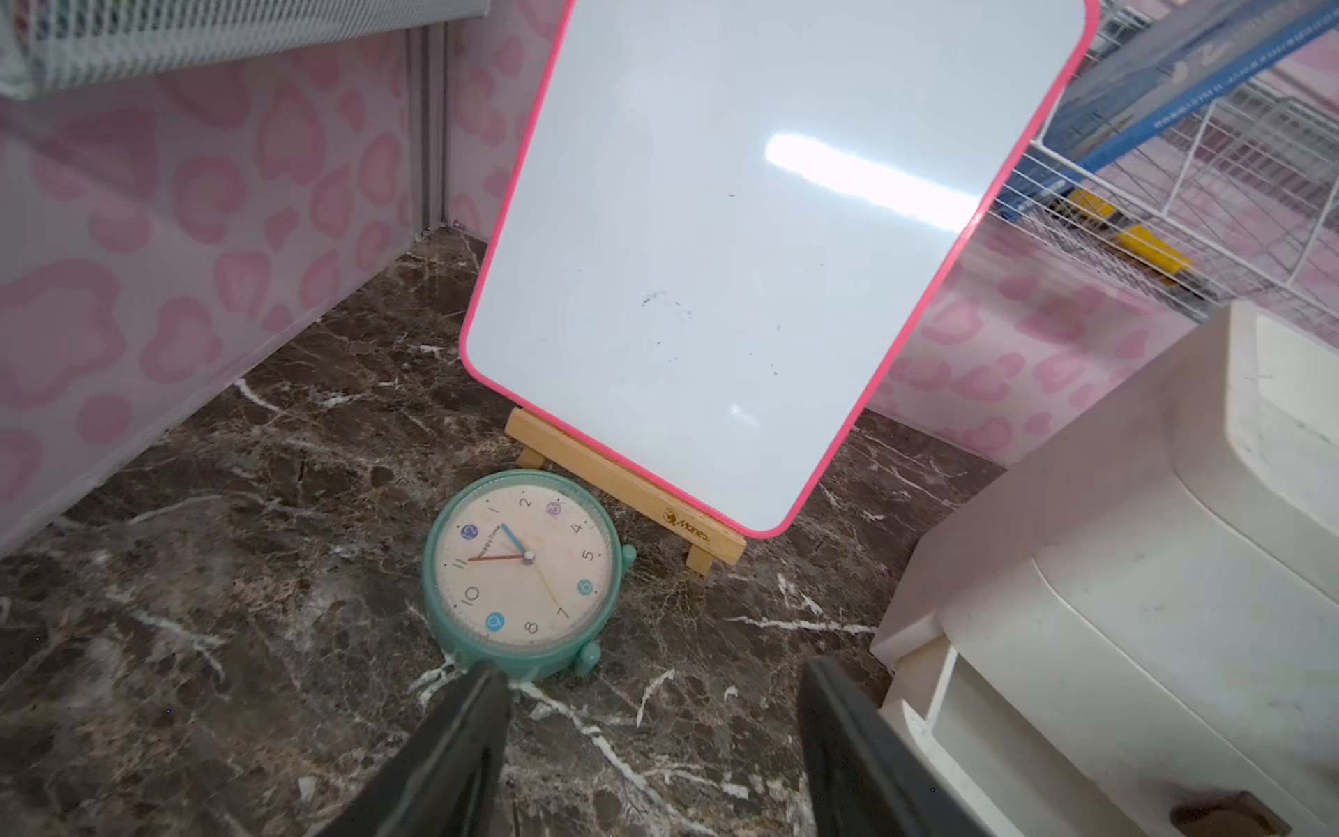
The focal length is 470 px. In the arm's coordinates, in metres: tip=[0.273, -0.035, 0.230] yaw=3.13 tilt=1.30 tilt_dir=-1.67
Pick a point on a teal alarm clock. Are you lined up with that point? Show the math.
Teal alarm clock: at (522, 572)
Going straight down, the gripper lands: below the picture
Offset right in the picture ≈ -0.027 m
Offset up in the picture ≈ 0.118 m
Picture right, in the arm's axes = (cos(yaw), sin(yaw)) = (cos(3.13), sin(3.13)) = (-1.000, 0.012)
Picture up, in the arm's axes = (-sin(yaw), cos(yaw)) = (-0.012, -1.000)
Move = offset right * picture right + offset up * picture up = -0.027 * (-1.000, 0.012) + 0.118 * (-0.012, -1.000) = (0.026, -0.118) m
Goal = tip + move = (0.273, -0.035) + (0.026, -0.118) = (0.299, -0.153) m
Length of the move = sqrt(0.026^2 + (-0.118)^2) = 0.121 m
Lined up (within 0.02 m)? 0.121 >= 0.02, so no
